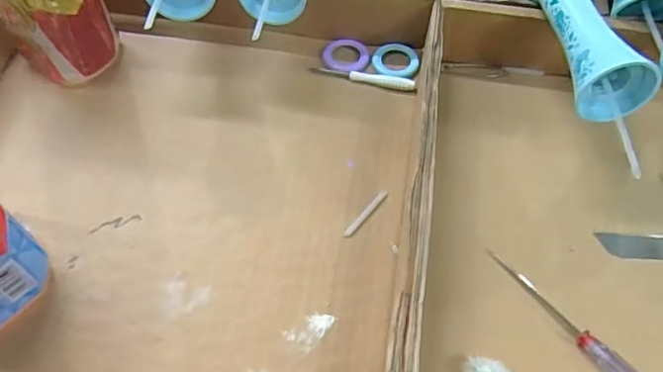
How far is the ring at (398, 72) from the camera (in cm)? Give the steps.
Edges: (371, 60), (419, 60)
Real size ~ 4.0 cm
Size in pixels = 419 - 371 = 48 px
Focal length ~ 560 px
Distance from the camera = focal length * real size / size in pixels = 560 * 4.0 / 48 = 46.7 cm
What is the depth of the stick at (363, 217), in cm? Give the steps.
Edges: (386, 191), (344, 237)
Real size ~ 4.2 cm
Size in pixels = sqrt((386 - 344)**2 + (237 - 191)**2) = 62 px
Distance from the camera = focal length * real size / size in pixels = 560 * 4.2 / 62 = 37.9 cm
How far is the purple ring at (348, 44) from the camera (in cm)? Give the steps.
Edges: (321, 55), (369, 55)
Real size ~ 4.0 cm
Size in pixels = 369 - 321 = 48 px
Distance from the camera = focal length * real size / size in pixels = 560 * 4.0 / 48 = 46.7 cm
